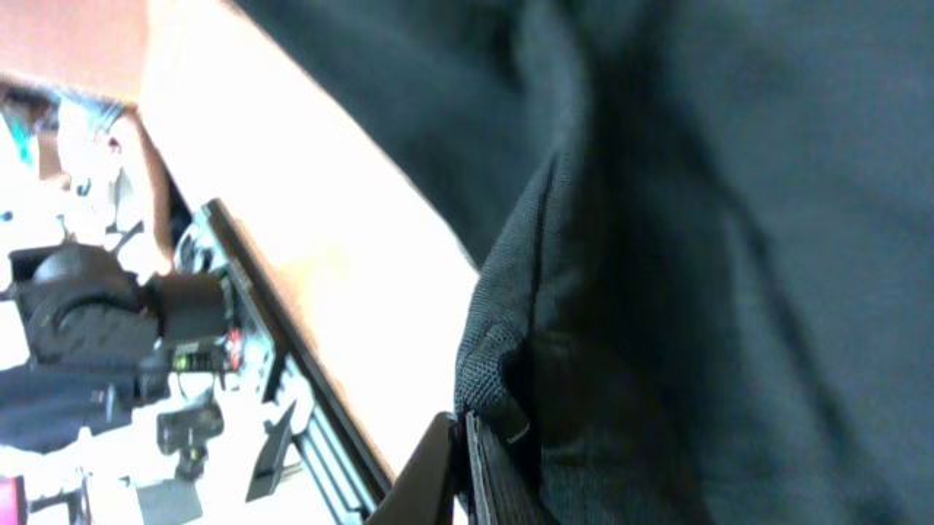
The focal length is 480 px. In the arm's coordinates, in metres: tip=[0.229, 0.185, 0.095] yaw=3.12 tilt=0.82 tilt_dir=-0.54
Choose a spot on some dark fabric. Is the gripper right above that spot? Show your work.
Dark fabric: at (666, 152)
Going straight down, the gripper lands at: (667, 344)
Offset right in the picture ≈ -0.003 m
Offset up in the picture ≈ 0.071 m
Picture right, in the arm's axes = (cos(yaw), sin(yaw)) = (cos(3.12), sin(3.12)) = (-1.000, 0.022)
Picture up, in the arm's axes = (-sin(yaw), cos(yaw)) = (-0.022, -1.000)
Move = offset right * picture right + offset up * picture up = -0.003 * (-1.000, 0.022) + 0.071 * (-0.022, -1.000) = (0.001, -0.071) m
New position = tip + move = (0.229, 0.185) + (0.001, -0.071) = (0.230, 0.114) m
Length of the move = sqrt(0.001^2 + (-0.071)^2) = 0.071 m
Lined up (within 0.02 m)? 0.071 >= 0.02, so no
